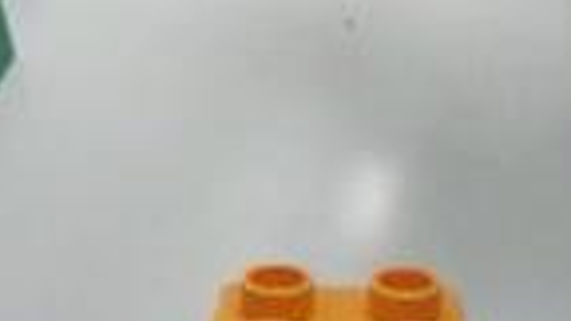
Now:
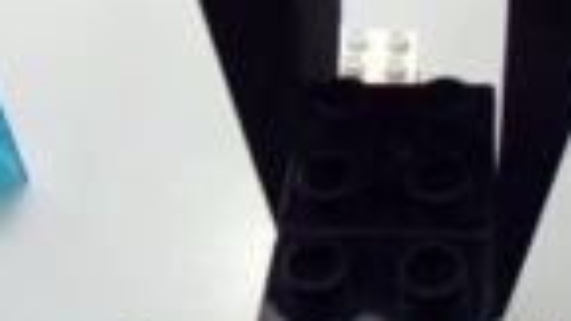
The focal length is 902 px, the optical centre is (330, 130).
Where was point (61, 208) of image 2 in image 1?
out of view
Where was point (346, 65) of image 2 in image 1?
out of view
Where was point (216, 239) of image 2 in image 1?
out of view
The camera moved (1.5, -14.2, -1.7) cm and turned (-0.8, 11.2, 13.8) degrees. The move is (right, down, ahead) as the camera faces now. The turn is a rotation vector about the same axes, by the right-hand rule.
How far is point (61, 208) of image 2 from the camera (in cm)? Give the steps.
Same point in image 1: out of view, so can't triangulate
Depth ≈ 32.0 cm
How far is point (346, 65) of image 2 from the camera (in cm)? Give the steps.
Same point in image 1: out of view, so can't triangulate
Depth ≈ 33.7 cm
